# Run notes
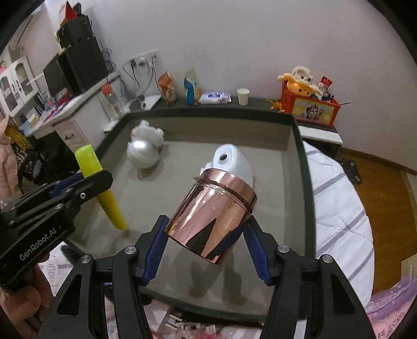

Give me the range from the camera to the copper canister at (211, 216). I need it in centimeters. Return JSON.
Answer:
{"estimate_cm": 8.7}
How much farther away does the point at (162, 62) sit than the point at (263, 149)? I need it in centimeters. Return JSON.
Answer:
{"estimate_cm": 59.1}
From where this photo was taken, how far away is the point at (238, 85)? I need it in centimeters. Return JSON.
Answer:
{"estimate_cm": 88.3}
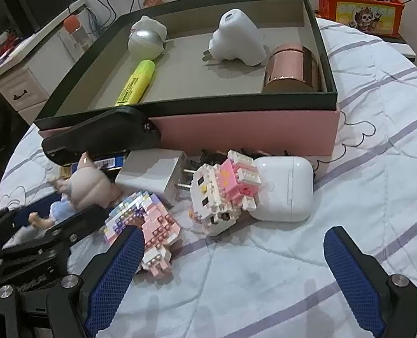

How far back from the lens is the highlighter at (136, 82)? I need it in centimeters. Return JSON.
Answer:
{"estimate_cm": 26.4}
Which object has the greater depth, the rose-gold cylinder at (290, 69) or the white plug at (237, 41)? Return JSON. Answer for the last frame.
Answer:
{"estimate": "white plug"}
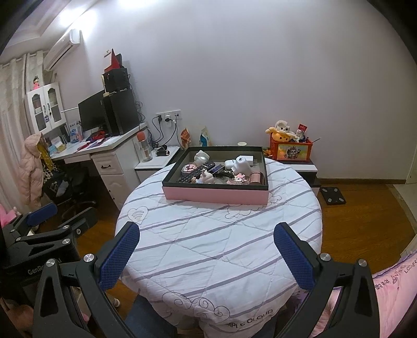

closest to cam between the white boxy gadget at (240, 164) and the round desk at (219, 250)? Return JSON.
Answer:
{"estimate": "round desk"}
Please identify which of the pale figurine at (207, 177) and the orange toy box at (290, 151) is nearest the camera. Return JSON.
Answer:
{"estimate": "pale figurine"}
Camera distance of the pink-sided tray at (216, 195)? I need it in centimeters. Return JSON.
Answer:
{"estimate_cm": 40.0}
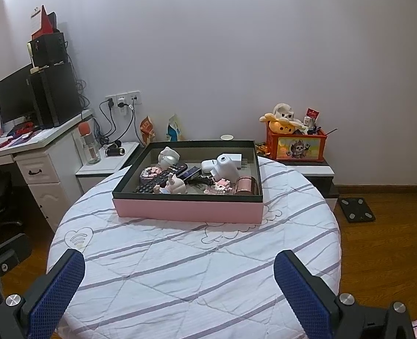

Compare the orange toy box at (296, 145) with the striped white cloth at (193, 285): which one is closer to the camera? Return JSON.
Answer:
{"estimate": "striped white cloth"}
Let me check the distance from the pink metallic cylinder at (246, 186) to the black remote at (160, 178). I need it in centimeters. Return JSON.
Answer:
{"estimate_cm": 18.4}
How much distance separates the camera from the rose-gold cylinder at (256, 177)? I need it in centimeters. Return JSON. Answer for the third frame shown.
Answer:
{"estimate_cm": 40.6}
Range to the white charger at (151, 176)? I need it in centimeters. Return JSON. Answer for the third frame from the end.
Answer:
{"estimate_cm": 18.4}
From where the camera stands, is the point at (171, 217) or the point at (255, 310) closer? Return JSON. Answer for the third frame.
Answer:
{"estimate": "point at (255, 310)"}
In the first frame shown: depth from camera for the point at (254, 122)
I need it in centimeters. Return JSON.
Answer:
{"estimate_cm": 21.1}
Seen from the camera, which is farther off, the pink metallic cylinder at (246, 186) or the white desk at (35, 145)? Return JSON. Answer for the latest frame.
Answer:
{"estimate": "white desk"}
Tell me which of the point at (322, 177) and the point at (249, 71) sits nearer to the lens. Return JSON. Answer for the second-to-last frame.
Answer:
{"estimate": "point at (249, 71)"}
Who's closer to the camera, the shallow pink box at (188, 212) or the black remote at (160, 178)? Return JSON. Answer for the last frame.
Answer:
{"estimate": "shallow pink box"}
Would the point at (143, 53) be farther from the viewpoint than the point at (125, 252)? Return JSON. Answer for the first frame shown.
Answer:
{"estimate": true}
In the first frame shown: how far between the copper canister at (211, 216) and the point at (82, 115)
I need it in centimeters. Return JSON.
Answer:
{"estimate_cm": 102.1}
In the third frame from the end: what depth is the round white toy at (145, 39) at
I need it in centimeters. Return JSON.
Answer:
{"estimate_cm": 28.0}
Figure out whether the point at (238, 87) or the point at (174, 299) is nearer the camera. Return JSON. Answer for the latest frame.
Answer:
{"estimate": "point at (174, 299)"}
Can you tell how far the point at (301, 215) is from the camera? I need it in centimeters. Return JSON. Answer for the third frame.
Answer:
{"estimate_cm": 32.8}
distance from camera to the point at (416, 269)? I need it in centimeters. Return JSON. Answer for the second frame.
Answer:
{"estimate_cm": 10.9}
